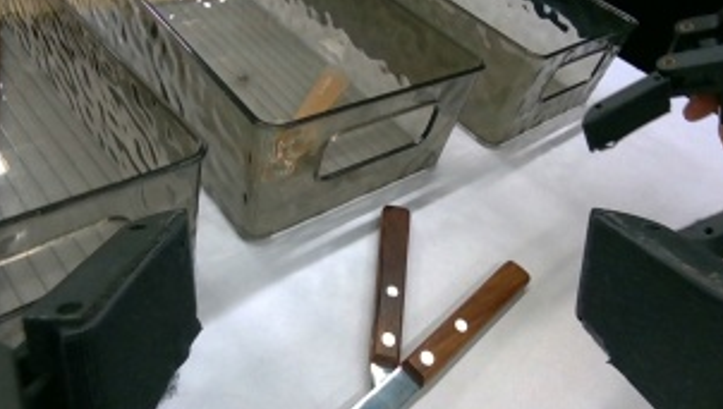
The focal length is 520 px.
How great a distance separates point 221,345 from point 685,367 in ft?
0.61

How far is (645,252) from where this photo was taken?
3.25 inches

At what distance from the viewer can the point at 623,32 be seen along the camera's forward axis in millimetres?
403

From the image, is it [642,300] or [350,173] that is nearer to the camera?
[642,300]

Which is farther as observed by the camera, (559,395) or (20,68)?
(20,68)

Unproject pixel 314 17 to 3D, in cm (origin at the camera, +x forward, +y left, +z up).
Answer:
(39.7, 3.6, 14.4)

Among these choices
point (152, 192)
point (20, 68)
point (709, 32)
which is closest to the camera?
point (152, 192)

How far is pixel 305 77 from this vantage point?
1.248 feet

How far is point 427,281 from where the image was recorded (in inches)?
10.89

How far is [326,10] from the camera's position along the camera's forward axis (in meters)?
0.39

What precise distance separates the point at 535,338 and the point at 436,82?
14.1 centimetres

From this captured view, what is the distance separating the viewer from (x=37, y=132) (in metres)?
0.28

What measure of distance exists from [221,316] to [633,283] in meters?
0.18

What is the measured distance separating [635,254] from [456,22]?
0.992 ft

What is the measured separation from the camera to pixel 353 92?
380 millimetres

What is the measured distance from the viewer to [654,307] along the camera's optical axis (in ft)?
0.27

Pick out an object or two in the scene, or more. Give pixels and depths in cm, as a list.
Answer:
- fork handle (391, 283): 25.6 cm
- knife handle (468, 319): 25.2 cm

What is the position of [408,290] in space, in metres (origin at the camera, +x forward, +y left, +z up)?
(0.268, -0.024, -0.044)
